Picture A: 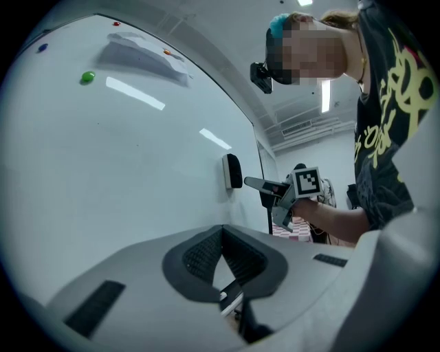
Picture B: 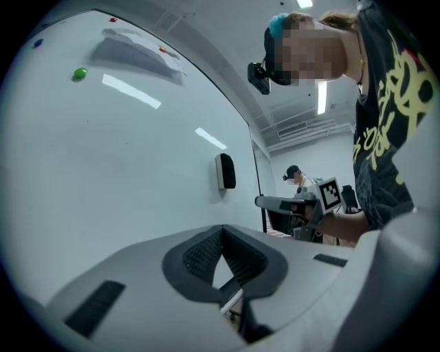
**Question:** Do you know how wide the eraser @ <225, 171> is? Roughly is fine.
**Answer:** The estimated width of the eraser @ <225, 171> is 6 centimeters.

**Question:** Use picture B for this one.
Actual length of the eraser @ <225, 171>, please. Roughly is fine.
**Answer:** Based on the photo, the length of the eraser @ <225, 171> is estimated at 11 centimeters.

